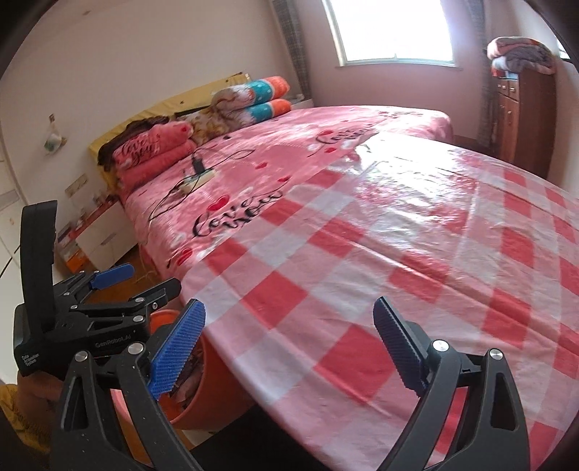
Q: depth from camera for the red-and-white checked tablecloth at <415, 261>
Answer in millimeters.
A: 213
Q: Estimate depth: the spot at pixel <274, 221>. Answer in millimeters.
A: 331
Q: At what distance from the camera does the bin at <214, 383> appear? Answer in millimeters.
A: 245
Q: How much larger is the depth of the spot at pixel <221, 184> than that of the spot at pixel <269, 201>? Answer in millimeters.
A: 220
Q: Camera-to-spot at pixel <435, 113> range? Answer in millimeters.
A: 1072
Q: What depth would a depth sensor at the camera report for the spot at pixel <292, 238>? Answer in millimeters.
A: 292
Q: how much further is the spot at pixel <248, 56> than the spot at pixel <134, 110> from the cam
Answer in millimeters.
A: 587
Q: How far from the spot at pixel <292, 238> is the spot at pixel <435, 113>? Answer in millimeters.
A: 1475
